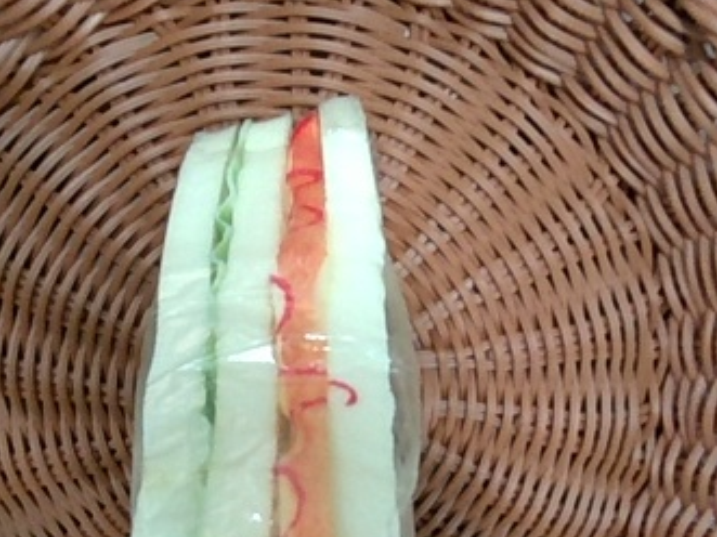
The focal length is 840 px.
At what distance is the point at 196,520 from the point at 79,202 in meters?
0.123

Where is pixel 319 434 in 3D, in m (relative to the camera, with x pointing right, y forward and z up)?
(-0.007, 0.152, -0.031)

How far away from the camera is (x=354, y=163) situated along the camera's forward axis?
0.632ft

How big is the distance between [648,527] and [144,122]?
0.606 ft

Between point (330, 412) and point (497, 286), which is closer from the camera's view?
point (330, 412)

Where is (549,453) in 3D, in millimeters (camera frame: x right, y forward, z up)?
(55, 240, -54)

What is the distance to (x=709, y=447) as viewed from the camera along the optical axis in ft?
0.751

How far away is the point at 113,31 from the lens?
0.235 metres

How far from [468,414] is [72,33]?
150mm

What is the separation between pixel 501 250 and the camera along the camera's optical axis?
0.237 meters

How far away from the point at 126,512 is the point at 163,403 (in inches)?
3.94

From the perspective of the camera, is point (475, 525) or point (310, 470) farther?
point (475, 525)

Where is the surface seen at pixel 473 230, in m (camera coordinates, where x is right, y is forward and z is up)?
(0.032, 0.237, 0.010)

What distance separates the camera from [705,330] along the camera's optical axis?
23.0 centimetres

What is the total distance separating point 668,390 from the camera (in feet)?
0.797

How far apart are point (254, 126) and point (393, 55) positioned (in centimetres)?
4.8

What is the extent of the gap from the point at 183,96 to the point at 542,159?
10.1 centimetres

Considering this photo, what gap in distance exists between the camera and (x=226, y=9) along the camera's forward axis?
235 millimetres

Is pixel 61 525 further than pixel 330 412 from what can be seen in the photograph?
Yes

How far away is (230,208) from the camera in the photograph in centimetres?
18.8

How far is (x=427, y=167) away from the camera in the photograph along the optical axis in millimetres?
237
